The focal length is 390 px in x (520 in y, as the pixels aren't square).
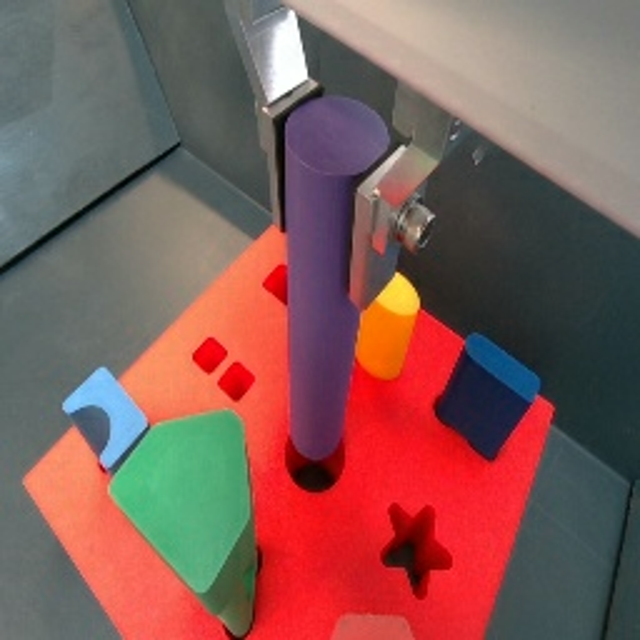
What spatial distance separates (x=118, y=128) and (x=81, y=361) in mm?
211

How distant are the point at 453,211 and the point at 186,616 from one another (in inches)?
10.44

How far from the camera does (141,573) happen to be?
0.196 m

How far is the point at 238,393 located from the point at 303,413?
8.6cm

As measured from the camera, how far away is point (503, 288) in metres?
0.295

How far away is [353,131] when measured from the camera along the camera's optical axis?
125 millimetres

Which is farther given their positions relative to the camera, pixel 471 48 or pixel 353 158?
pixel 353 158

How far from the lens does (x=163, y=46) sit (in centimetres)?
42.4

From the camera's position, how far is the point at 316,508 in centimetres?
21.6

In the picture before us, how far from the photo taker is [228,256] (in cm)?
37.7

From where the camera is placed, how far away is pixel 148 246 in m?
0.380

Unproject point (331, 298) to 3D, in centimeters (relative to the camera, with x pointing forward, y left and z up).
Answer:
(14.8, -0.7, 0.6)

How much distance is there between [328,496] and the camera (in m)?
0.220

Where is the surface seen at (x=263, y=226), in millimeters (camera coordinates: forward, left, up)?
(399, 50, 72)

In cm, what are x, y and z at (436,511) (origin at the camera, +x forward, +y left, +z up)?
(21.7, -6.9, -8.0)

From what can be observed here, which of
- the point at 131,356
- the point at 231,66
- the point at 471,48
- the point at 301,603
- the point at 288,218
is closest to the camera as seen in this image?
the point at 471,48

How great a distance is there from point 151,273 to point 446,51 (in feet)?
1.122

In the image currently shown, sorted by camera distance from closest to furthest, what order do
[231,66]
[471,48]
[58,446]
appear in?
1. [471,48]
2. [58,446]
3. [231,66]

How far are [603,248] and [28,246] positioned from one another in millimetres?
468

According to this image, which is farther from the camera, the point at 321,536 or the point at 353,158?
the point at 321,536

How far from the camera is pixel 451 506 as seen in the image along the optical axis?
21.9 cm

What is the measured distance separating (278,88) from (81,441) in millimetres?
195

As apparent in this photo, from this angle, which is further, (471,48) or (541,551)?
(541,551)
